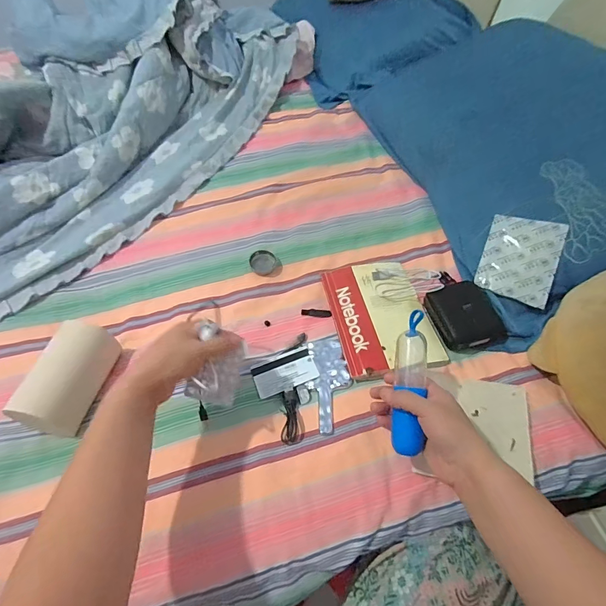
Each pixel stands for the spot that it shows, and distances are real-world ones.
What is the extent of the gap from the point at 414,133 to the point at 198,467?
29.33 inches

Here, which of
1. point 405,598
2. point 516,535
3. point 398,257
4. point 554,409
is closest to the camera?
point 516,535

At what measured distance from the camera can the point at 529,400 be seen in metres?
0.466

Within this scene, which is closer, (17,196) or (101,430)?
(101,430)

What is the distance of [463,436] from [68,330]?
0.483m

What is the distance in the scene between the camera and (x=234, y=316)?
1.878 ft

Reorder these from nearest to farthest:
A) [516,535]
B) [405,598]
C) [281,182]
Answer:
[516,535], [405,598], [281,182]

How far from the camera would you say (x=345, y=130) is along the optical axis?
2.916 ft

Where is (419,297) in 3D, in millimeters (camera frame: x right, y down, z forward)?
(183, -8, 576)

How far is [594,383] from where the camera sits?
425 mm

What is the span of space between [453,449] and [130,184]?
737mm

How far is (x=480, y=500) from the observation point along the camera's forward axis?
1.057 ft

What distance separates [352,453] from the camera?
441 mm

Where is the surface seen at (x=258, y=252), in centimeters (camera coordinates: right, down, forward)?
(-7.4, -8.4, 63.3)

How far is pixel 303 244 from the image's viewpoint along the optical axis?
0.676m

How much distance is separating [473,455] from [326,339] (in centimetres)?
25.7

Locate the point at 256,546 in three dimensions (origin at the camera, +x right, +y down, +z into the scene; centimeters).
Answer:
(-5.1, 27.1, 40.6)

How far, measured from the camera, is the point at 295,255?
26.20 inches

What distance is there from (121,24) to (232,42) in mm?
244

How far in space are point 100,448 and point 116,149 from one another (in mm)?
644

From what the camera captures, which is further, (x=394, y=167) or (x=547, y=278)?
(x=394, y=167)

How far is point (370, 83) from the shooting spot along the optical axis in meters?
0.937

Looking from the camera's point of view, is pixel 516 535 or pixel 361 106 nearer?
pixel 516 535
